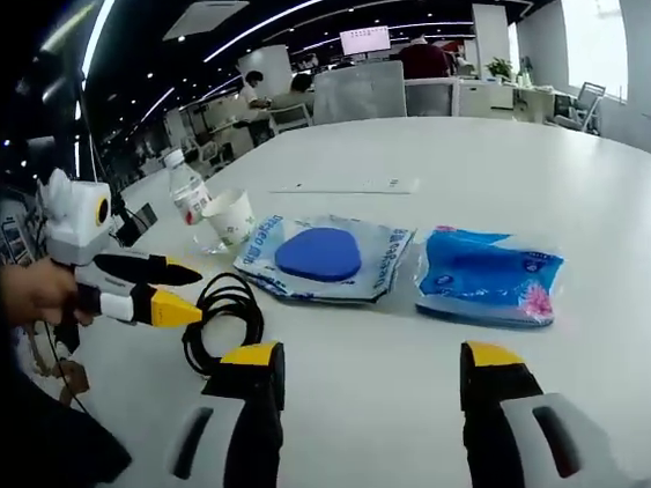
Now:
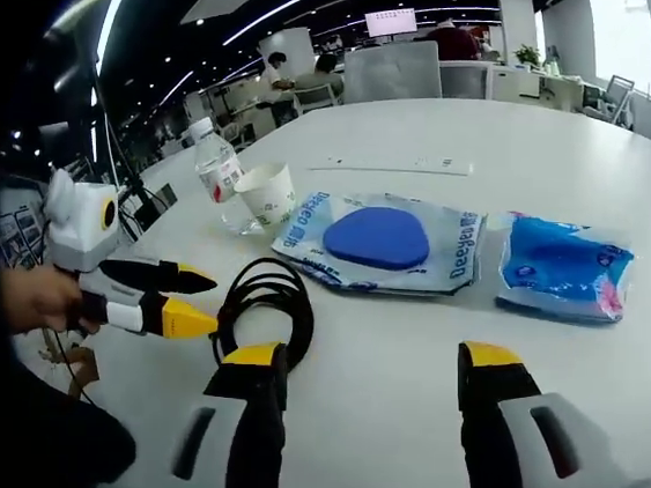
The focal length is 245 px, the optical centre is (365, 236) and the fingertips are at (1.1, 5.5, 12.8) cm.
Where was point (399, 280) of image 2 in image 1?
[332, 290]
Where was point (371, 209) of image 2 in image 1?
[317, 230]
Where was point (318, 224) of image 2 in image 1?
[272, 244]
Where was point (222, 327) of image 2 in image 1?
[192, 334]
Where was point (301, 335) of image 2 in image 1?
[253, 339]
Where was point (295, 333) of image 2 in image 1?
[248, 338]
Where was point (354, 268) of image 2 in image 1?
[297, 281]
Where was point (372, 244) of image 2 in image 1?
[314, 260]
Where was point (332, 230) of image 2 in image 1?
[282, 249]
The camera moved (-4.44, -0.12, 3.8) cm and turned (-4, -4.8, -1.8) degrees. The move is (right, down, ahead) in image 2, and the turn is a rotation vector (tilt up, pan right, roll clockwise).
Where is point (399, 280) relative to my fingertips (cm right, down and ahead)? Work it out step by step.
In image 1: (332, 290)
Lens distortion: small
With the camera's turn undone = (332, 290) rotated by (4, 4.8, 1.8) degrees = (352, 271)
Disparity in x = 352 − 399 = -47 px
Pixels from centre = 352 − 365 = -13 px
Depth = (focal length × move right − pixels from centre × move ahead) ÷ disparity = (245 × (-4.44) − (-13) × 3.8) ÷ (-47) = (-1087.8 − (-49.4)) ÷ (-47) = -1038.4 ÷ (-47) = 22.1 cm
Right of the camera = (x − centre x) × depth ÷ focal length = (399 − 365) × 22.1 ÷ 245 = 3.1 cm
Down from the camera = (y − centre y) × depth ÷ focal length = (280 − 236) × 22.1 ÷ 245 = 4.0 cm
From the fingertips = (right, down, depth) − fingertips = (3.1, 4.0, 22.1) − (1.1, 5.5, 12.8) = (2.0, -1.5, 9.3) cm
Would the fingertips close on that exact spot? no
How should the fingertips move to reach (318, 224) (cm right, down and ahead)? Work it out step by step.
In image 1: (272, 244)
Lens distortion: too large to triangulate
Estimated depth ≈ 28.7 cm
Right of the camera = (x − centre x) × depth ÷ focal length = (318 − 365) × 28.7 ÷ 245 = -5.5 cm
Down from the camera = (y − centre y) × depth ÷ focal length = (224 − 236) × 28.7 ÷ 245 = -1.4 cm
From the fingertips = (right, down, depth) − fingertips = (-5.5, -1.4, 28.7) − (1.1, 5.5, 12.8) = (-6.6, -6.9, 15.9) cm
Would the fingertips close on that exact spot? no
